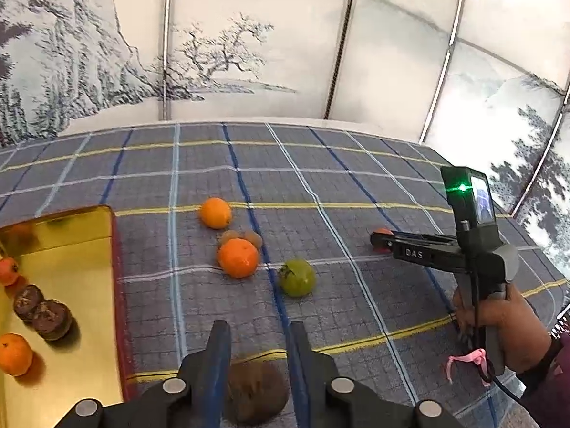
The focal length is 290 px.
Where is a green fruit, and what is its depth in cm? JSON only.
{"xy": [296, 277], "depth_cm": 27.5}
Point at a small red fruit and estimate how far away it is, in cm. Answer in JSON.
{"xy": [7, 271], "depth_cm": 23.5}
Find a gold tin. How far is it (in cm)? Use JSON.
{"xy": [117, 289], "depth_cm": 22.9}
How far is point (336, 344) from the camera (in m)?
0.261
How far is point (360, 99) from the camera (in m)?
0.838
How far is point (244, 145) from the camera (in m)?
0.544
